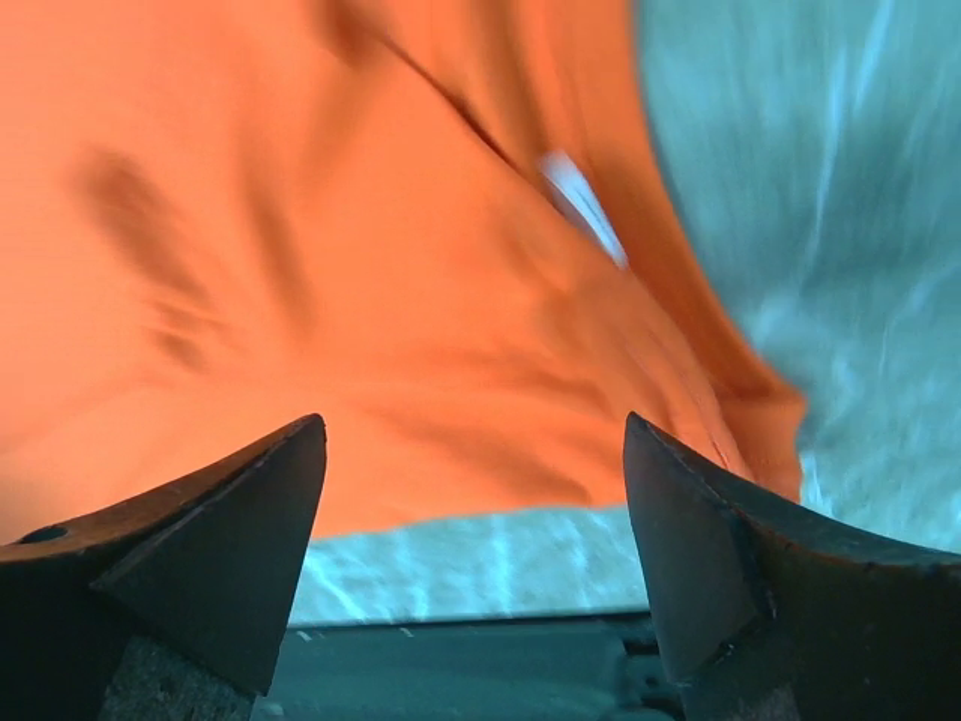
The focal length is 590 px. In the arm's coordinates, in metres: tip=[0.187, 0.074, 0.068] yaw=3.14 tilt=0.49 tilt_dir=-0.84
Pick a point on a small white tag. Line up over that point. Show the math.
Small white tag: pixel (575, 199)
Going straight down, the gripper lands at: (542, 323)
Offset right in the picture ≈ 0.011 m
Offset up in the picture ≈ 0.044 m
Picture right, in the arm's axes = (cos(yaw), sin(yaw)) = (cos(3.14), sin(3.14)) = (-1.000, 0.002)
Picture up, in the arm's axes = (-sin(yaw), cos(yaw)) = (-0.002, -1.000)
Move = offset right · picture right + offset up · picture up = 0.011 · (-1.000, 0.002) + 0.044 · (-0.002, -1.000) = (-0.011, -0.044) m
New position = tip + move = (0.187, 0.074) + (-0.011, -0.044) = (0.176, 0.030) m
Length of the move = √((-0.011)² + (-0.044)²) = 0.045 m
Lined up before moving (within 0.02 m)? 0.045 ≥ 0.02, so no
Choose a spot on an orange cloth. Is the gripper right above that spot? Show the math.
Orange cloth: pixel (278, 214)
Going straight down, the gripper lands at: (542, 323)
Offset right in the picture ≈ -0.101 m
Offset up in the picture ≈ 0.029 m
Picture right, in the arm's axes = (cos(yaw), sin(yaw)) = (cos(3.14), sin(3.14)) = (-1.000, 0.002)
Picture up, in the arm's axes = (-sin(yaw), cos(yaw)) = (-0.002, -1.000)
Move = offset right · picture right + offset up · picture up = -0.101 · (-1.000, 0.002) + 0.029 · (-0.002, -1.000) = (0.101, -0.029) m
New position = tip + move = (0.187, 0.074) + (0.101, -0.029) = (0.288, 0.045) m
Length of the move = √(0.101² + (-0.029)²) = 0.105 m
Lined up (within 0.02 m)? 0.105 ≥ 0.02, so no
